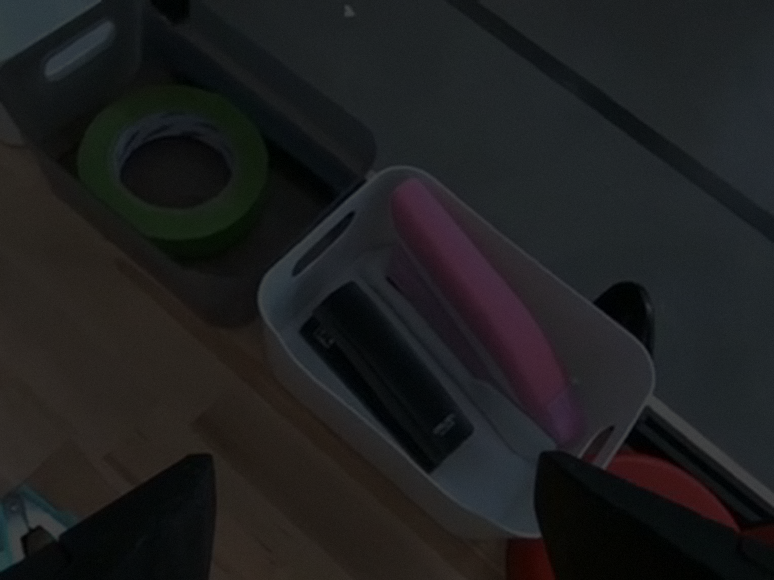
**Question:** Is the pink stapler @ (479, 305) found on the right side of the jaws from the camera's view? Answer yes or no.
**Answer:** yes

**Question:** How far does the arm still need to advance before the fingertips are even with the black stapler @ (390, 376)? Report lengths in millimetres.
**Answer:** 257 mm

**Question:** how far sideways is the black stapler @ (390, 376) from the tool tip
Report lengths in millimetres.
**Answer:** right 27 mm

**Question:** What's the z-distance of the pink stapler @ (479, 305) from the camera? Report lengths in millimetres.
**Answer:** 366 mm

